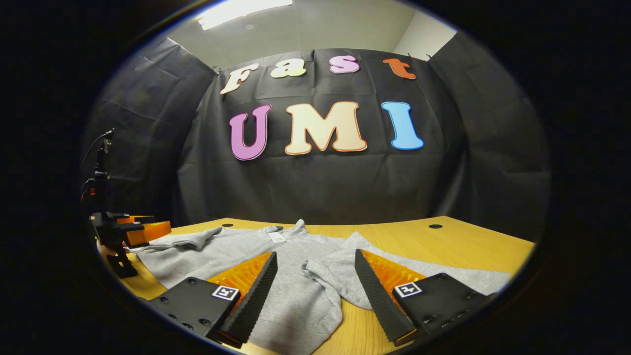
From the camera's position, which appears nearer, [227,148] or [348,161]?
[348,161]

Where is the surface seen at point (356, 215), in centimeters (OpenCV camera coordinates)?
(17.7, 16.8, 66.1)

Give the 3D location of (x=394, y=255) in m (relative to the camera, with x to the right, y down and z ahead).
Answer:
(0.178, 0.191, 0.291)

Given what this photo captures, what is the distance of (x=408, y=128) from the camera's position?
2.105ft

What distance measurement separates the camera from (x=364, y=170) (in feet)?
2.184

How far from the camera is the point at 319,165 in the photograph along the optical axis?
697 mm

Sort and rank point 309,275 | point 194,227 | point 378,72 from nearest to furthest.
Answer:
point 309,275
point 194,227
point 378,72

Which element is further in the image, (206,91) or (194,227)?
(206,91)

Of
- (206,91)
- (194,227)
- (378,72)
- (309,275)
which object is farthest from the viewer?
(206,91)

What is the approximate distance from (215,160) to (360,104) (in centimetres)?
88.5

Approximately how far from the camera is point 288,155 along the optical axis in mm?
725

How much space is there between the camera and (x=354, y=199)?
66.5cm

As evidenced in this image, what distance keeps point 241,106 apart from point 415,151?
1012 mm

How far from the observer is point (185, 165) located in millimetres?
822

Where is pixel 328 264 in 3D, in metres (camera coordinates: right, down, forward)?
(0.025, 0.185, 0.275)

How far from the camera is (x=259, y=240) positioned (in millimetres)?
414

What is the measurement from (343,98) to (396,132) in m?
0.335

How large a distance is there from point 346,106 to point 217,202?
0.928 metres

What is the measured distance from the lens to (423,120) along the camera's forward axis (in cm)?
62.7

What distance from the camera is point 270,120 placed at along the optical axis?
0.752 meters

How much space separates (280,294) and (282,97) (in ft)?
3.085

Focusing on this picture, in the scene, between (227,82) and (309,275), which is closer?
(309,275)

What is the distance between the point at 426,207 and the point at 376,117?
1.811ft
